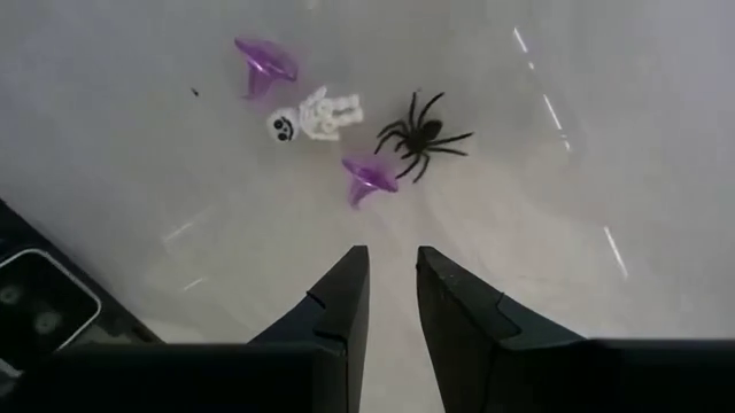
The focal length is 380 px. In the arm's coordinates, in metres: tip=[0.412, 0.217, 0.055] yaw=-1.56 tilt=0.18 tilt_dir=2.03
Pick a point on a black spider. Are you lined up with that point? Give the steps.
Black spider: at (417, 133)
Spot straight below the gripper: (410, 198)
Error right in the image ≈ 0.002 m
Error up in the image ≈ 0.028 m
Image right, in the arm's axes = (cos(yaw), sin(yaw)) = (cos(-1.56), sin(-1.56)) = (0.011, -1.000)
Image up, in the arm's axes = (-sin(yaw), cos(yaw)) = (1.000, 0.011)
Move = error right × image right + error up × image up = 0.002 × (0.011, -1.000) + 0.028 × (1.000, 0.011) = (0.028, -0.002) m
New position = tip + move = (0.412, 0.217) + (0.028, -0.002) = (0.440, 0.215) m
Distance to move = √(0.028² + (-0.002)²) = 0.028 m
Lined up (within 0.02 m)? 0.028 ≥ 0.02, so no
